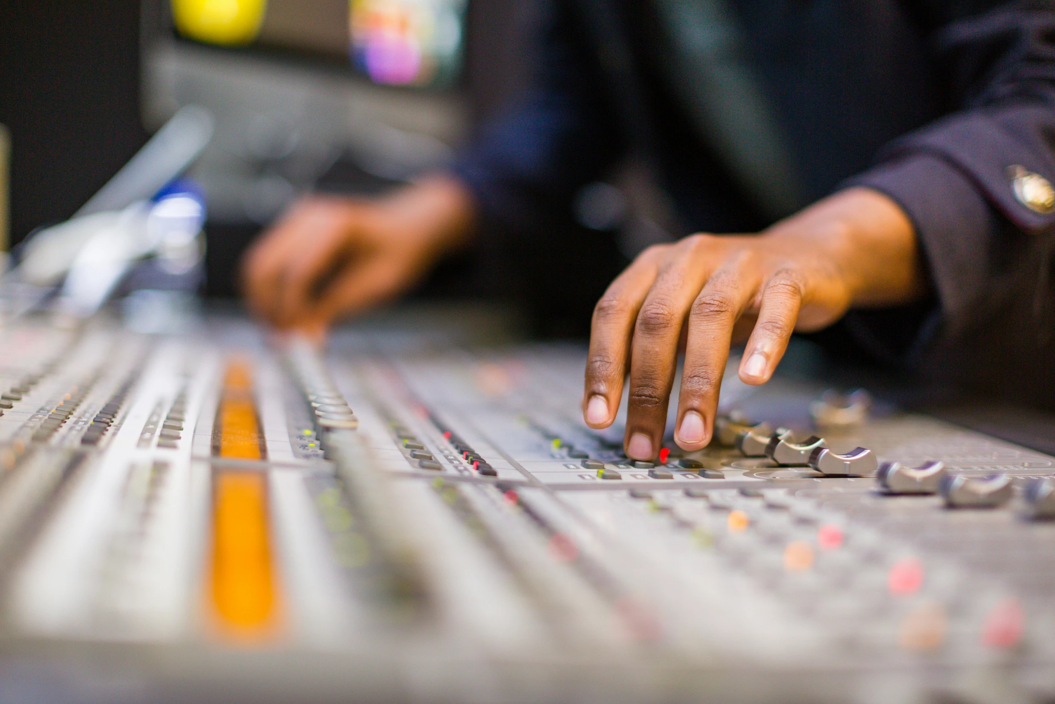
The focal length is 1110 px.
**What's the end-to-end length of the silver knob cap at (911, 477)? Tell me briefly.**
2.2cm or so.

